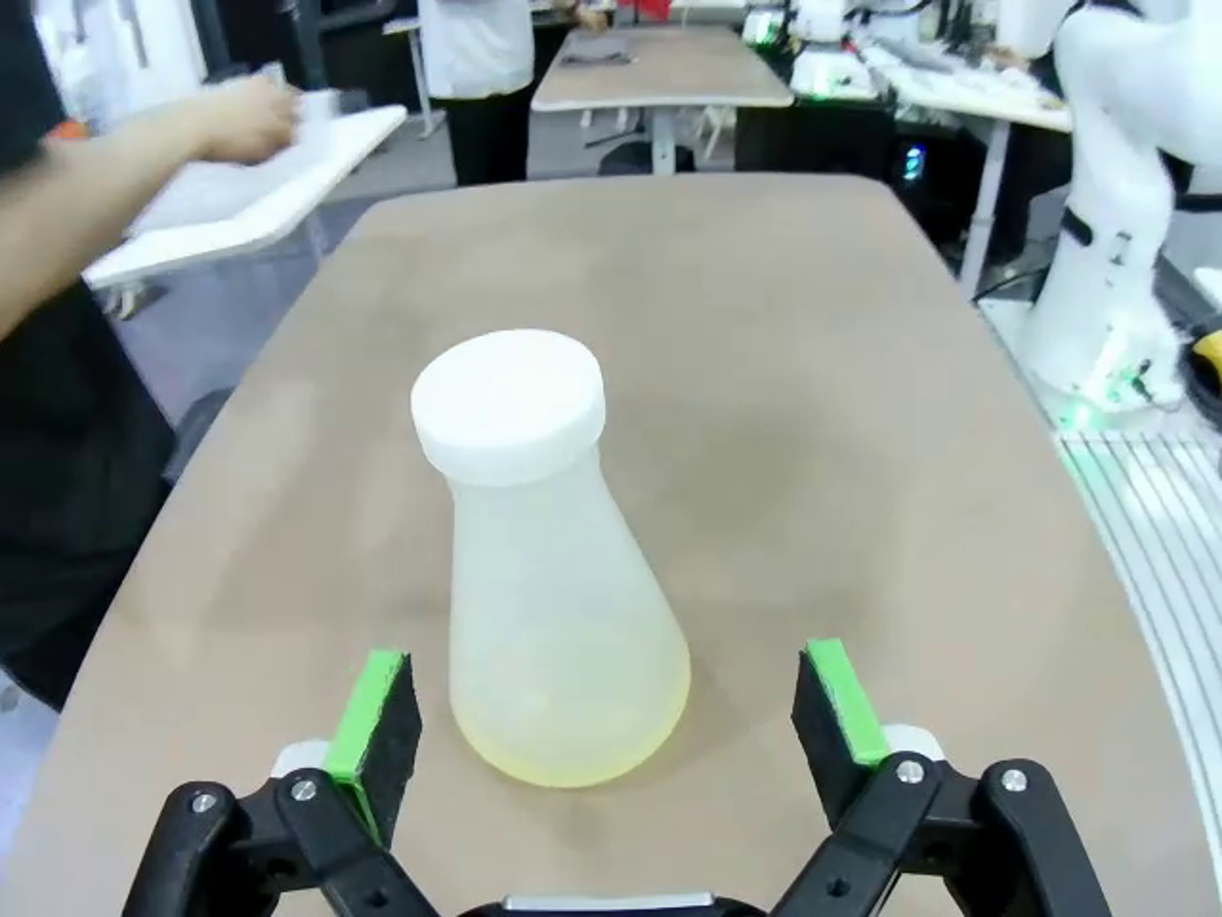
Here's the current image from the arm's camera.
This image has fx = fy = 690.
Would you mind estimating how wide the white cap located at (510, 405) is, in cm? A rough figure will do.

5 cm

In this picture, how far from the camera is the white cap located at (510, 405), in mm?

172 mm

